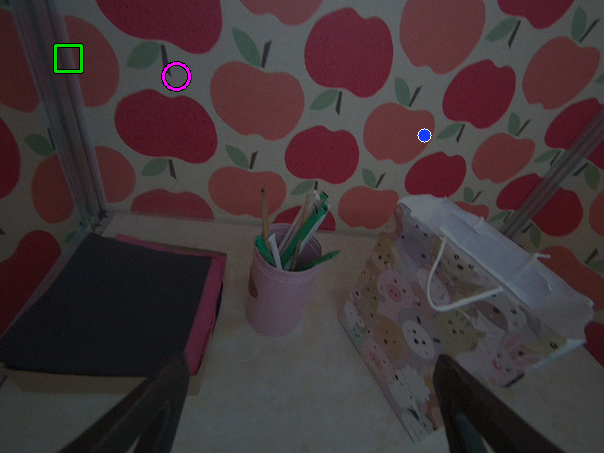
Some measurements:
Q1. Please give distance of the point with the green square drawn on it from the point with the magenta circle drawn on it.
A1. approximately 16.2 centimetres

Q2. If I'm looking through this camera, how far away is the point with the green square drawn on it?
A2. approximately 42.8 centimetres

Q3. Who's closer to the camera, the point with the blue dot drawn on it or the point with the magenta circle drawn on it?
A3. the point with the magenta circle drawn on it

